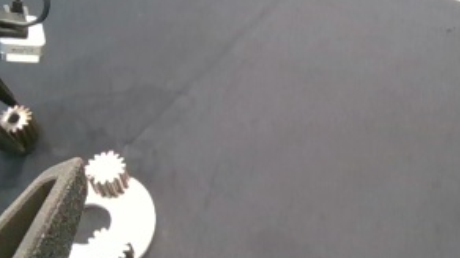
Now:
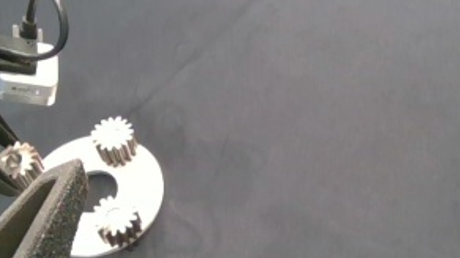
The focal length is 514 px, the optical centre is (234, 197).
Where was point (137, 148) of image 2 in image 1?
[130, 181]
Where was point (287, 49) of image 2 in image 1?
[272, 82]
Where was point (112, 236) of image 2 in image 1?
out of view
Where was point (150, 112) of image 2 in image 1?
[142, 145]
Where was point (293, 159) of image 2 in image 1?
[280, 187]
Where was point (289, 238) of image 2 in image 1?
out of view
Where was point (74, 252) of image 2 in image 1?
out of view
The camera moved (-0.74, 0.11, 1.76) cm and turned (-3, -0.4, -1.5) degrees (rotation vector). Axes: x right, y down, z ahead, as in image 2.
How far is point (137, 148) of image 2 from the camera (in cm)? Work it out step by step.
Match in image 1: (130, 181)
Lens distortion: small
Corrected for the turn = (130, 181) rotated by (3, 0.4, 1.5) degrees = (134, 151)
Disparity in x = 134 − 137 = -3 px, too small to triangulate
Estimated depth ≈ 53.1 cm
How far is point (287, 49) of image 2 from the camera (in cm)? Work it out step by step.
Match in image 1: (272, 82)
Lens distortion: small
Corrected for the turn = (272, 82) rotated by (3, 0.4, 1.5) degrees = (280, 54)
Disparity in x = 280 − 287 = -7 px, too small to triangulate
Estimated depth ≈ 60.7 cm
